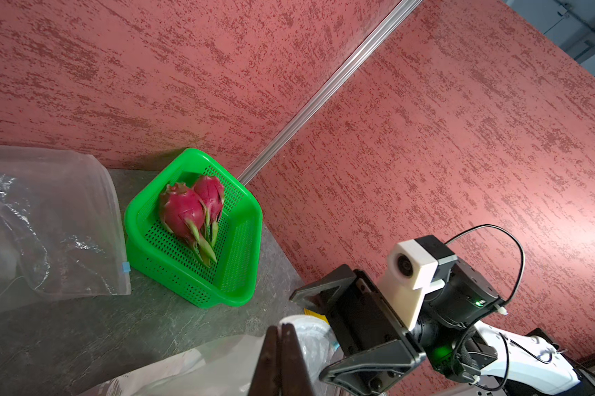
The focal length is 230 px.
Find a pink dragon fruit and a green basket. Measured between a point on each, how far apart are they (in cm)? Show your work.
Pink dragon fruit: at (183, 210), depth ≈ 47.3 cm
Green basket: at (160, 255), depth ≈ 35.2 cm
Difference across the image ≈ 6.4 cm
Depth difference = 47.3 - 35.2 = 12.1 cm
Total distance = √(difference across the image² + depth difference²) = √(6.4² + 12.1²) = 13.7 cm
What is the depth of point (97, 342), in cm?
31.5
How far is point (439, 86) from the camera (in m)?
0.704
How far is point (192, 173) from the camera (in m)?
0.646
